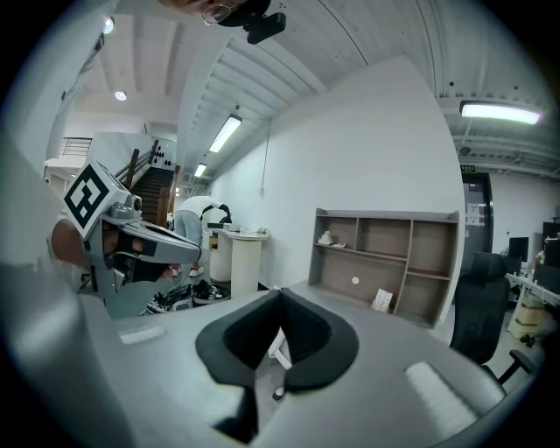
Say how far the spot at (x=366, y=187) is from the desk located at (x=243, y=234). 44 inches
What's the spatial distance between the spot at (x=272, y=228) and the spot at (x=210, y=179)? 167 inches
Can you see whether the spot at (x=275, y=164) or the desk located at (x=243, y=234) is farther from the camera? the spot at (x=275, y=164)
Give me the difference in range between the spot at (x=272, y=228) and the spot at (x=366, y=187), the first being farther. 30 inches
If I'm looking through this camera, how far away is the spot at (x=210, y=179)? 178 inches
Report the depth value at the spot at (x=325, y=185). 42 inches
how far apart the spot at (x=325, y=185) and the spot at (x=363, y=119) 26 inches
Which has more distance from the camera: the spot at (x=363, y=119) or the spot at (x=206, y=290)? the spot at (x=206, y=290)
